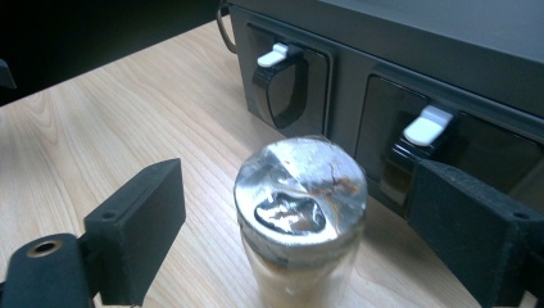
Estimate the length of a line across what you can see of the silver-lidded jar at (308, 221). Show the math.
Actual span ≈ 5.2 cm
Opposite edges: (238, 223), (363, 220)
Apparent span = √((363 - 238)² + (223 - 220)²) = 125 px
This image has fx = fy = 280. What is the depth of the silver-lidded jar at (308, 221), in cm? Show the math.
Depth = focal length · actual span / apparent span = 280 · 5.2 / 125 = 11.6 cm
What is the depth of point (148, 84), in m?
0.39
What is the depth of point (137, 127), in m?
0.32
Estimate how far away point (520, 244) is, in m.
0.06
